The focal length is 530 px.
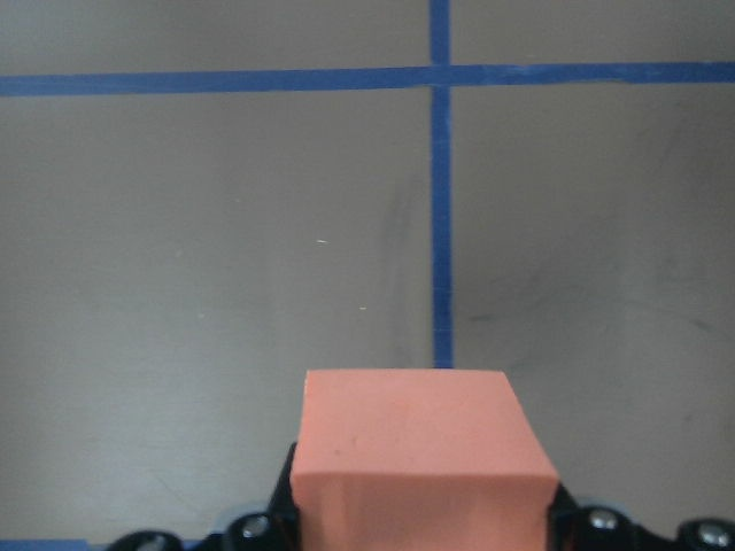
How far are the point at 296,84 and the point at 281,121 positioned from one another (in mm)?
19

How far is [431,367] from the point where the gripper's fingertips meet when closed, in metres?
0.112

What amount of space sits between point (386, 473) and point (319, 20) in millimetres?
218

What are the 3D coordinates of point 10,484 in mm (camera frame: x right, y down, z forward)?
(-188, 109, 278)

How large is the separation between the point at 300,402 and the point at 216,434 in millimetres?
47

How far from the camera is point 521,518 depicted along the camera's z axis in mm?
114

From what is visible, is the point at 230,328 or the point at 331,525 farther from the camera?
the point at 230,328

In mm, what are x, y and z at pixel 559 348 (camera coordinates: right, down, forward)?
(96, 36, 268)

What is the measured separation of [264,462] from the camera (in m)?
0.275

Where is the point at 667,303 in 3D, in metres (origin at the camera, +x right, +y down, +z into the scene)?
(0.149, 0.013, 0.266)

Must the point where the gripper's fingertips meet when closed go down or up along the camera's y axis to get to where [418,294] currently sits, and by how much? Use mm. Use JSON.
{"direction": "up", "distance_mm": 49}

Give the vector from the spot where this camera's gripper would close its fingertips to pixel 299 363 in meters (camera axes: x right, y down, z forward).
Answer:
(-0.048, -0.014, 0.110)

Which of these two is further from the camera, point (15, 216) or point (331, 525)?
point (15, 216)

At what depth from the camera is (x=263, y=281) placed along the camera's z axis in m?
0.268

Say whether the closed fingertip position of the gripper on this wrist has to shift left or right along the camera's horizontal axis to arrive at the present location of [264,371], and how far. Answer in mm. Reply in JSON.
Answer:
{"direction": "left", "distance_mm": 65}

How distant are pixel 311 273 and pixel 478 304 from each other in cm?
8.5

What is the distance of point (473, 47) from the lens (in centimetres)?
25.6

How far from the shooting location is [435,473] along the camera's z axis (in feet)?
0.391

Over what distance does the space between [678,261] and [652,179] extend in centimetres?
4.2

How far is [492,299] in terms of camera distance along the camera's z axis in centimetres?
26.7

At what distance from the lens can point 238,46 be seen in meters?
0.258

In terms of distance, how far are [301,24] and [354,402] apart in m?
0.193

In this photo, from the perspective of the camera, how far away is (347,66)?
258 mm

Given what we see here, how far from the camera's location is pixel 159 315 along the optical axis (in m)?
0.270

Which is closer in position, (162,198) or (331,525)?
(331,525)
